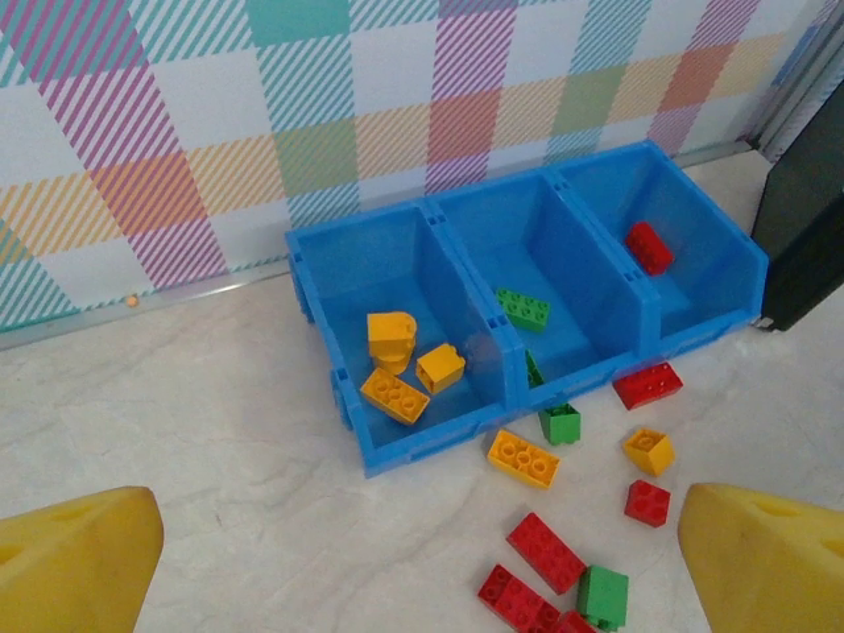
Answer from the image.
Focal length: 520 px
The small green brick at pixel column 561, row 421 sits 0.447 m from the gripper's fingertips.
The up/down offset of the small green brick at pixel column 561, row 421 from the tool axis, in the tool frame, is 0.243 m down.
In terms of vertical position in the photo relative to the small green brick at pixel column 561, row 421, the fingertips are further down.
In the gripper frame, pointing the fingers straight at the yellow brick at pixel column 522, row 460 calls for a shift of 0.105 m right and 0.272 m down.
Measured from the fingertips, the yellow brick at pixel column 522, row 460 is 0.434 m away.
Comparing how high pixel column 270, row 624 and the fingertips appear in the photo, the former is lower.
